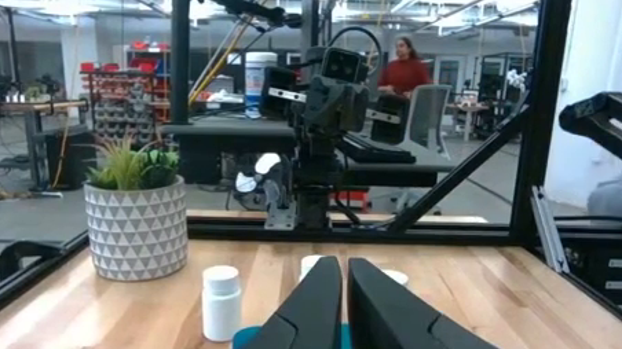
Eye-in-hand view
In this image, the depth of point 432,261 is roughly 0.53 m.
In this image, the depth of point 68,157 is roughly 3.55 m.
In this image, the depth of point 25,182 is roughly 3.42 m.
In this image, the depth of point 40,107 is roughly 3.60 m.
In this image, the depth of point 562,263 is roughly 0.52 m.
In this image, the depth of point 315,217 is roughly 0.61 m.
